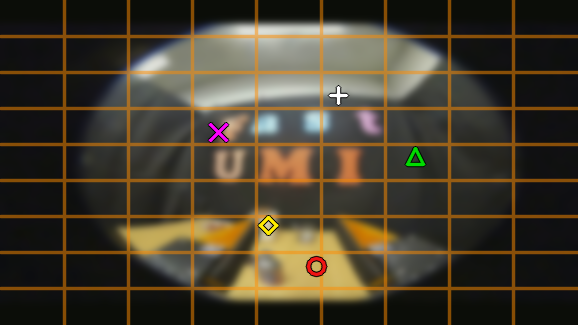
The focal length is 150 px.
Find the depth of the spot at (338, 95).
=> 97.1 centimeters
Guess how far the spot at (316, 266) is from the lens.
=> 42.7 centimeters
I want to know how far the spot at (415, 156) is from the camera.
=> 80.8 centimeters
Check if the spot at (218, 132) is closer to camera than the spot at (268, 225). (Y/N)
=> N
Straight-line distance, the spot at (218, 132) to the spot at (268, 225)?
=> 94.0 centimeters
